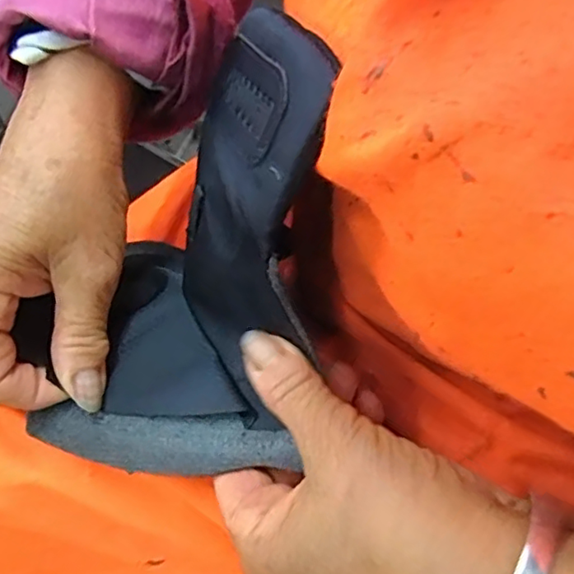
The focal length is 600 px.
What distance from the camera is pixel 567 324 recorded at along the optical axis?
0.129 m

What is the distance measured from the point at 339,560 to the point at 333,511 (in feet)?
0.045

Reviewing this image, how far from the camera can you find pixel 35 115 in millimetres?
216

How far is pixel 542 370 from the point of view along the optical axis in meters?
0.146

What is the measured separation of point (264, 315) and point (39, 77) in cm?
12.1

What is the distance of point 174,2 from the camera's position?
0.723ft

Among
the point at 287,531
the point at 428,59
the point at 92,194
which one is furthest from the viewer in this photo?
the point at 92,194

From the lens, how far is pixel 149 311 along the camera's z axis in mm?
256

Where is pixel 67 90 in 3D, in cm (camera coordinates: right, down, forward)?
(-8.0, -7.0, 21.8)

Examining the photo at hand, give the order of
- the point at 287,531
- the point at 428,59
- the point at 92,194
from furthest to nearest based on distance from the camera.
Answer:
1. the point at 92,194
2. the point at 287,531
3. the point at 428,59

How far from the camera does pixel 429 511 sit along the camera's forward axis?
15.7 cm

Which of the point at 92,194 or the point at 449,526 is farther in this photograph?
the point at 92,194

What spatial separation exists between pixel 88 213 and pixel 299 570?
142 mm

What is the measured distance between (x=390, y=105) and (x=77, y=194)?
117 mm

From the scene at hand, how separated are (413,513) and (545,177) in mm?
90

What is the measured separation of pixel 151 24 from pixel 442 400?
0.582 ft

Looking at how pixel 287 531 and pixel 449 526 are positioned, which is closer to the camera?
pixel 449 526

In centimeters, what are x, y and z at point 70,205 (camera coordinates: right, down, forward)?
(-7.8, -2.8, 21.2)

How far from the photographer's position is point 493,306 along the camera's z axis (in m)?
0.146

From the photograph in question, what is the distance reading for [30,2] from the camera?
21.0 centimetres

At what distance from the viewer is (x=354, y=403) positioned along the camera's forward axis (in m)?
0.228

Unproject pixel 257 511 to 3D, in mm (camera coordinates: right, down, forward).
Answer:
(-10, 75, 192)
